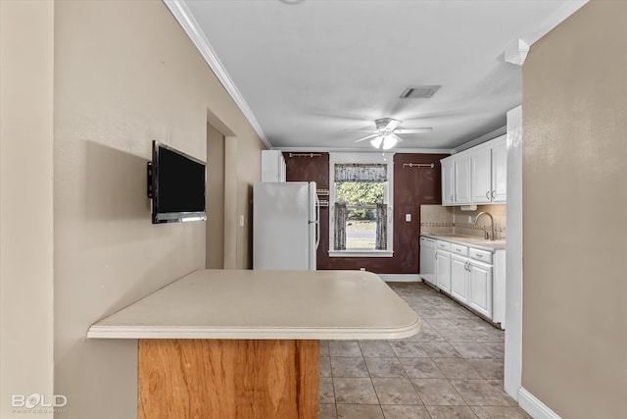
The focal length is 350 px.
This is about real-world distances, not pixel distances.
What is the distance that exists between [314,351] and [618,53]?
1873 millimetres

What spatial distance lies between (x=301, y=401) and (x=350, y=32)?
2.01 m

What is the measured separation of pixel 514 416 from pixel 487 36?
7.80 ft

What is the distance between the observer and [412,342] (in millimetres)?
3330

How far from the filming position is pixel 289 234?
3.79 meters

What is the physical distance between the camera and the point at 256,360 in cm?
134

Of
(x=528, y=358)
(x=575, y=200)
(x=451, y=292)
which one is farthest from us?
(x=451, y=292)

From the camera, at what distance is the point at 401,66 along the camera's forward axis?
2617mm

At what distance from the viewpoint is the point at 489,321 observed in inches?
155

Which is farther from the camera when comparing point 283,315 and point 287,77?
point 287,77

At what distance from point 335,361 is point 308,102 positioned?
7.90 feet

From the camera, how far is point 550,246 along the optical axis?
202 cm

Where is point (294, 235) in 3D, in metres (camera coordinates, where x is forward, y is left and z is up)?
(3.79, 0.21, -0.28)

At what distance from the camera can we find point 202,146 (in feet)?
7.51

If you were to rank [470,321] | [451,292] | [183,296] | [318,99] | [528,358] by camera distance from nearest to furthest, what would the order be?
[183,296] < [528,358] < [318,99] < [470,321] < [451,292]

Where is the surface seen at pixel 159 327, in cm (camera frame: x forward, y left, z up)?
(113, 50, -38)

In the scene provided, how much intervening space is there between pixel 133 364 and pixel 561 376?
2.18 m

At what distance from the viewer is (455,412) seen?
7.30 ft

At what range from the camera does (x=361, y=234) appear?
6.08 metres

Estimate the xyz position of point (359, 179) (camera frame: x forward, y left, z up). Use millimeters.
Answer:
(6027, -788, 525)

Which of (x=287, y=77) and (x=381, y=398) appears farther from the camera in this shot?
(x=287, y=77)

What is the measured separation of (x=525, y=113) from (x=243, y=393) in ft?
7.57

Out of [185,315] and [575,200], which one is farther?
[575,200]
